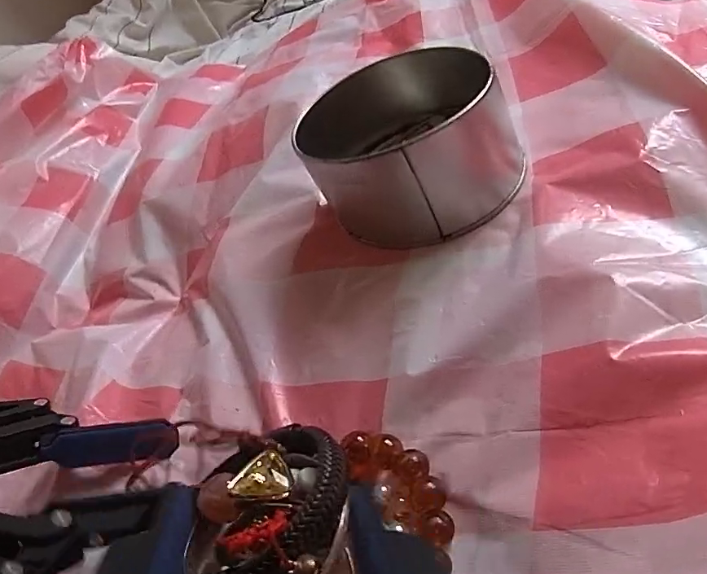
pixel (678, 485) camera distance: 9.9 cm
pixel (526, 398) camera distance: 14.4 cm
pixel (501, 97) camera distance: 19.8 cm
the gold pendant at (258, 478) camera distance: 14.2 cm
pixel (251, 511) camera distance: 13.1 cm
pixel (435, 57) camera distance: 23.6 cm
